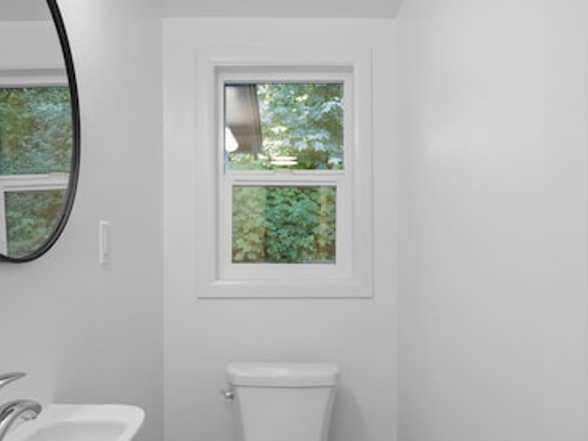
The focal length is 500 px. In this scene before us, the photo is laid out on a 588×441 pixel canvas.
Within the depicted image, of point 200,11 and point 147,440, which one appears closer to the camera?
point 147,440

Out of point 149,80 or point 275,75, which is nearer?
point 149,80

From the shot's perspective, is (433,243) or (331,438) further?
(331,438)

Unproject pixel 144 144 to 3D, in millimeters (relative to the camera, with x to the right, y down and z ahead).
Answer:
(-560, -278, 1850)

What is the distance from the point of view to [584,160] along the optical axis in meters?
0.63

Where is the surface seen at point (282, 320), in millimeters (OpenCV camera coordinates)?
(-54, 431, 2095)

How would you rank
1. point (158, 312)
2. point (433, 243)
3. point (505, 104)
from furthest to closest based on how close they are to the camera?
point (158, 312) > point (433, 243) > point (505, 104)

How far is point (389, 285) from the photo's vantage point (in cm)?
213

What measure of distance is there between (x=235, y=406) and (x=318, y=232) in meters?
0.84

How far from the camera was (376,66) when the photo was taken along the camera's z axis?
2195mm

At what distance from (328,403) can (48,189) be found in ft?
4.37

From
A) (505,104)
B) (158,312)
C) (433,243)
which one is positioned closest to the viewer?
(505,104)

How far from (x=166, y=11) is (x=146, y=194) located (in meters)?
0.82

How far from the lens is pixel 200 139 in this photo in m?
2.13

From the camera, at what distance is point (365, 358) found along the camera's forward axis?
2100 millimetres

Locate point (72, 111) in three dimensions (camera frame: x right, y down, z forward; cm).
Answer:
(-54, -26, 121)

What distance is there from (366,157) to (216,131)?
665mm

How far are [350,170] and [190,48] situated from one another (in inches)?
34.2

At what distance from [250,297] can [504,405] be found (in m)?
1.19

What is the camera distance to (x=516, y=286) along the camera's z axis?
1.07m

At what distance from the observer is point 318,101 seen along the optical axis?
2.31 meters

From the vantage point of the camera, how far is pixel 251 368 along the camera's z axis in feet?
6.32

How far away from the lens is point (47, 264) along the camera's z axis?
1.12 metres
